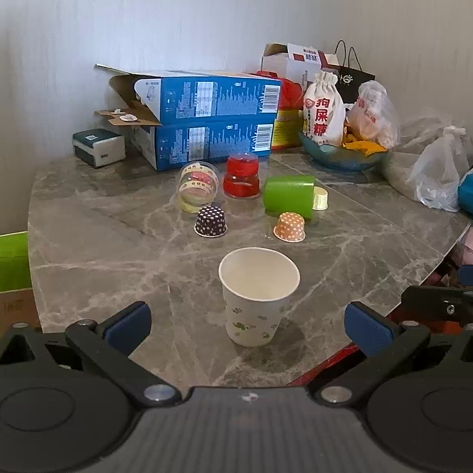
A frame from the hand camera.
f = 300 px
Quick one: the dark dotted paper cup at pixel <211, 221> narrower than 10 centimeters?
yes
one word, left or right: which side of the green plastic cup at pixel <288, 194> is the dark dotted paper cup at pixel <211, 221> on in the picture?
left
